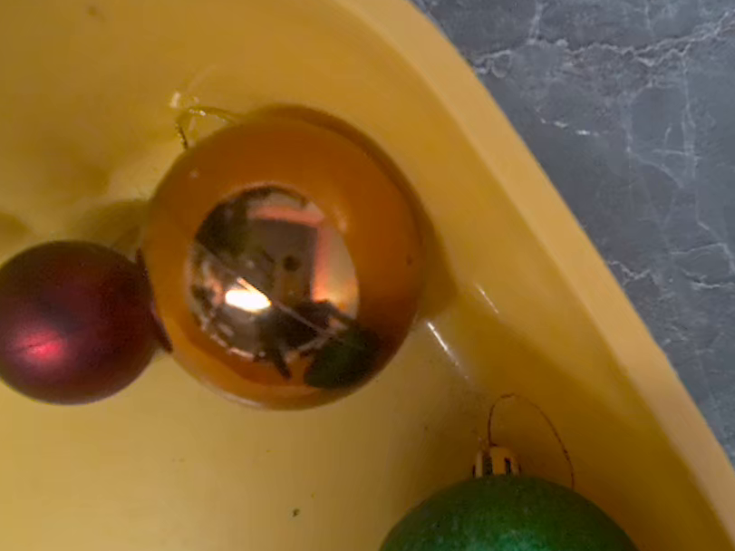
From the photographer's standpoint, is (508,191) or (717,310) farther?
(717,310)

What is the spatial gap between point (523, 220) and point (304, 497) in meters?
0.09

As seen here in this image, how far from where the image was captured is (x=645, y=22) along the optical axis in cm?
14.8

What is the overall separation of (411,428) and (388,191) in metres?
0.06

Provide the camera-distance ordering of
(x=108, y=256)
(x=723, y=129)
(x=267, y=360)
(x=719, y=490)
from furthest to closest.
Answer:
(x=723, y=129) > (x=108, y=256) > (x=267, y=360) > (x=719, y=490)

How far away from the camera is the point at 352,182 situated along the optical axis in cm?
10.3

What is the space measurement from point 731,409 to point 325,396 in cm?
10.3

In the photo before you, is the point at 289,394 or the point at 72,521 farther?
the point at 72,521

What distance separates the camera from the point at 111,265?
4.82 inches

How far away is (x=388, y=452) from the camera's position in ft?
0.45

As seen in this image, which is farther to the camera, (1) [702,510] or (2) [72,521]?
(2) [72,521]

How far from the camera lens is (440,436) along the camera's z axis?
0.14m

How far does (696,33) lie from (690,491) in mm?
120

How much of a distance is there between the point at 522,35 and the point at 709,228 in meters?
0.07

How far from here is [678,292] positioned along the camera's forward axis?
14.1cm

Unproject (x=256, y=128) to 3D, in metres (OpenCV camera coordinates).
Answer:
(-0.016, -0.022, 0.106)

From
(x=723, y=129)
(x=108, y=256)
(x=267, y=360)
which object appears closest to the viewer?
(x=267, y=360)

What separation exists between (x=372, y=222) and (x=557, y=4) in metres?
0.09

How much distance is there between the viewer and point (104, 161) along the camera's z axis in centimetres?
13.0

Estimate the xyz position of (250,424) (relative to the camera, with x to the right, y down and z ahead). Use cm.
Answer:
(-2.4, 3.1, 13.8)

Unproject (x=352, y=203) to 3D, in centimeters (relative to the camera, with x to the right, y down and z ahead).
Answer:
(-0.1, -1.0, 10.2)

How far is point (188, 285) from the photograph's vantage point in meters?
0.10

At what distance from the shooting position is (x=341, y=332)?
10.2 cm
